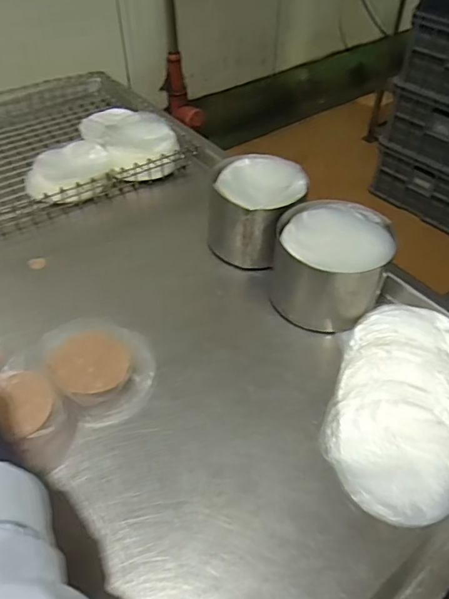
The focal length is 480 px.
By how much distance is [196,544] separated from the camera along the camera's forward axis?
448mm

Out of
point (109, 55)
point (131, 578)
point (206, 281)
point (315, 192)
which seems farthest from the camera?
point (315, 192)

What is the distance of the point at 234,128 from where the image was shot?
253.0 centimetres

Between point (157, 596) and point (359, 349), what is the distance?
32.7 centimetres

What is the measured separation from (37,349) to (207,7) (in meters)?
2.038

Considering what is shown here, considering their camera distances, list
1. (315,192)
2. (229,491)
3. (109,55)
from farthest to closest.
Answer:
(315,192)
(109,55)
(229,491)

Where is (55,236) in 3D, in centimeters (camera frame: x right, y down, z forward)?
(-26.7, -10.0, 75.2)

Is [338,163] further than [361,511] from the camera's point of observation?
Yes

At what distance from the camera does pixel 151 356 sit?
1.852 ft

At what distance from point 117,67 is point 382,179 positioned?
1242 mm

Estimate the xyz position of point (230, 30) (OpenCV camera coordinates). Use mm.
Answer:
(28, -1251, 2218)

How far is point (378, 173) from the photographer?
2037mm

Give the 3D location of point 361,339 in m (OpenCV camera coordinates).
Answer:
(0.165, 0.048, 0.576)

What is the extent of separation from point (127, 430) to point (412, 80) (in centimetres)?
169.9

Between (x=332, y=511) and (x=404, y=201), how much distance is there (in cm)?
177.7

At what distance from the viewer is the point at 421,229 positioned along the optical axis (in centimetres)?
200.9

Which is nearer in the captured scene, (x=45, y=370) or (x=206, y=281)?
(x=45, y=370)

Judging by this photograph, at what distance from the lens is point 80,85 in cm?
105.4

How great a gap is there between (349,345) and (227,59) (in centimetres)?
206.9

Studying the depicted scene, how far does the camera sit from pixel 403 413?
0.516 m

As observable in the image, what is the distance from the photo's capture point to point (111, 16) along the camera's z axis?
1.943 m

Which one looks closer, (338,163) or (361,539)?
(361,539)

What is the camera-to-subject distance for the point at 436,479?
18.98 inches
